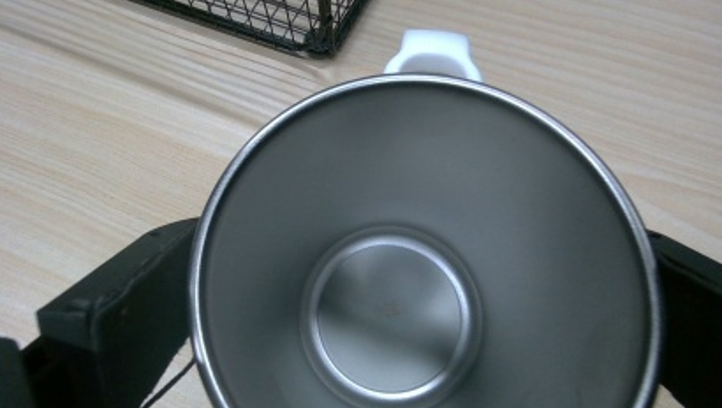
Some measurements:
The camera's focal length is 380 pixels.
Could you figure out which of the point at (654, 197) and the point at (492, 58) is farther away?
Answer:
point at (492, 58)
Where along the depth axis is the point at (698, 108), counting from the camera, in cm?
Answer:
20.1
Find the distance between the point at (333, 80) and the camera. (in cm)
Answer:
21.2
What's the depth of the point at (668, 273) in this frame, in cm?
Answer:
6.5
